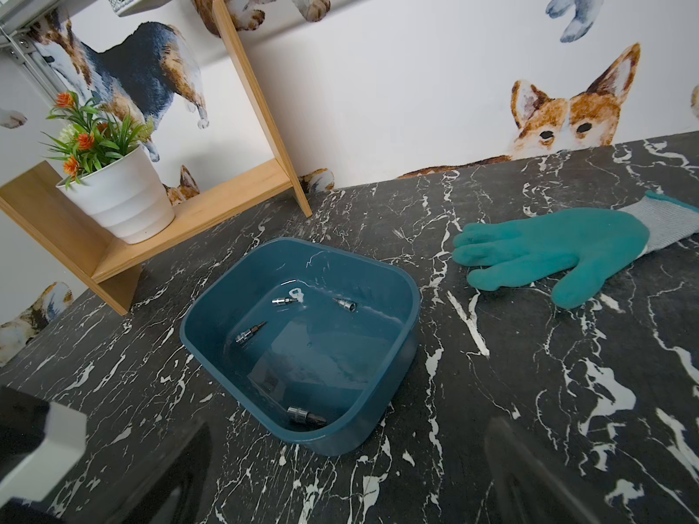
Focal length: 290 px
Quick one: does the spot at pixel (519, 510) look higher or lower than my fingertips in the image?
lower
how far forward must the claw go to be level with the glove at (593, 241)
about 0.21 m
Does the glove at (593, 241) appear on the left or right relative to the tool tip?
right
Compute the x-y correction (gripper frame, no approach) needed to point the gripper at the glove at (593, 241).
right by 0.24 m; down by 0.02 m
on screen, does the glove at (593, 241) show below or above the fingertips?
above
